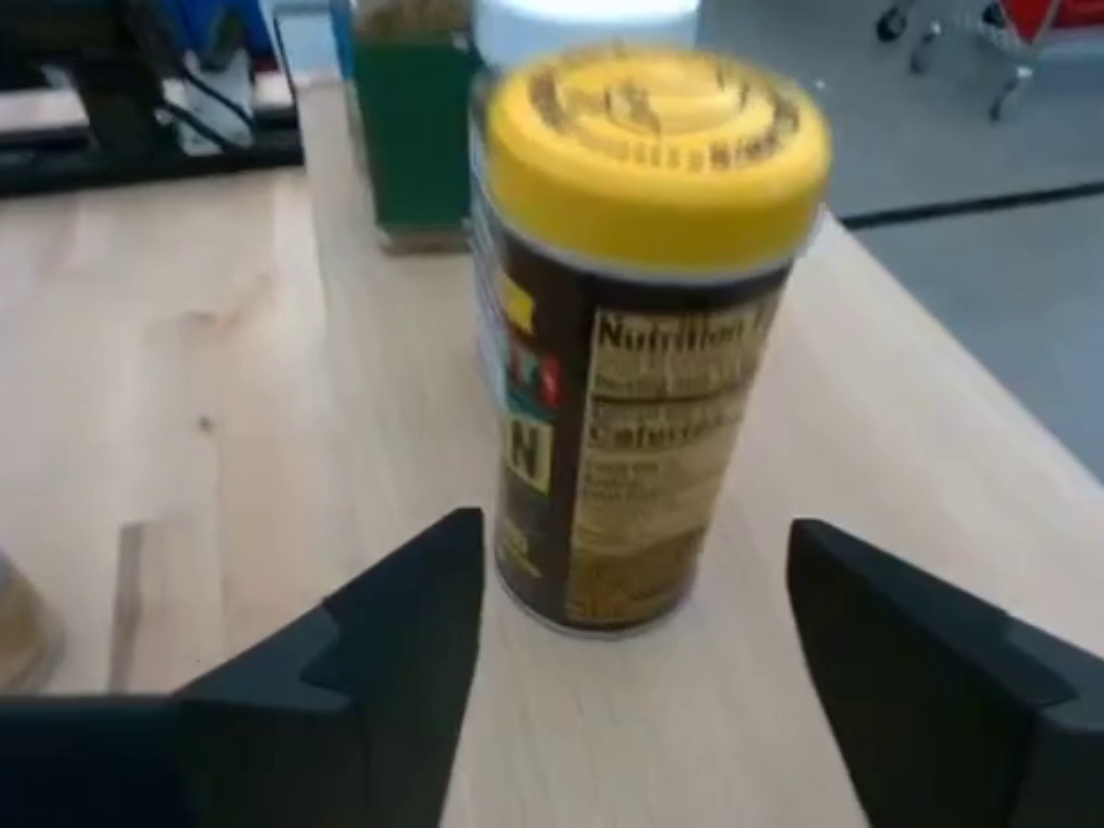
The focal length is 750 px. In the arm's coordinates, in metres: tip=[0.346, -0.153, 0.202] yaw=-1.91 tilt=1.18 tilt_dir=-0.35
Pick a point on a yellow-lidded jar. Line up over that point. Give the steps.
Yellow-lidded jar: pixel (656, 157)
Going straight down, the gripper lands at: (613, 730)
Error right in the image ≈ -0.002 m
Error up in the image ≈ 0.021 m
Image right, in the arm's axes = (cos(yaw), sin(yaw)) = (cos(-1.91), sin(-1.91)) = (-0.333, -0.943)
Image up, in the arm's axes = (-sin(yaw), cos(yaw)) = (0.943, -0.333)
Move = error right × image right + error up × image up = -0.002 × (-0.333, -0.943) + 0.021 × (0.943, -0.333) = (0.020, -0.005) m
New position = tip + move = (0.346, -0.153) + (0.020, -0.005) = (0.366, -0.158) m
Distance to move = √(0.020² + (-0.005)²) = 0.021 m
Lined up to begin with (within 0.02 m)? 0.021 ≥ 0.02, so no
